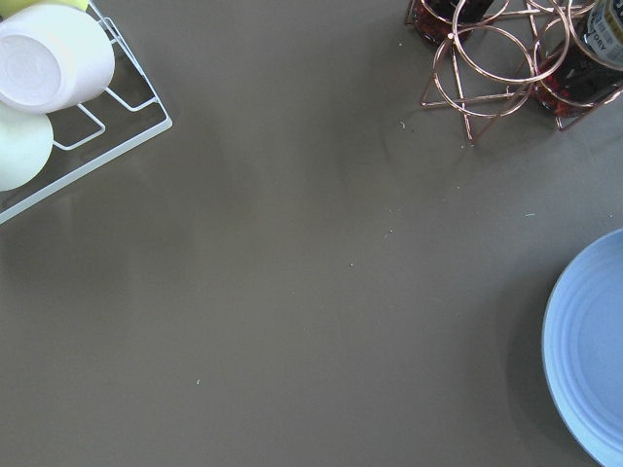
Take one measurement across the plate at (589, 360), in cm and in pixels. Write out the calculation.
Actual size ≈ 16.2 cm
Edge pixels: (582, 251), (582, 447)
Size in the image = 447 − 251 = 196 px
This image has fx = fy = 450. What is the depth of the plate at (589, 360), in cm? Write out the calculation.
Depth = focal length × actual size ÷ size in the image = 450 × 16.2 ÷ 196 = 37.2 cm
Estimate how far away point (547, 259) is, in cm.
42.1
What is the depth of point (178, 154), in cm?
44.6
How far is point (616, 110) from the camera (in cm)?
44.4
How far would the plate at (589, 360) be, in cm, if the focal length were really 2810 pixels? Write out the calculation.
Depth = focal length × actual size ÷ size in the image = 2810 × 16.2 ÷ 196 = 232.3 cm
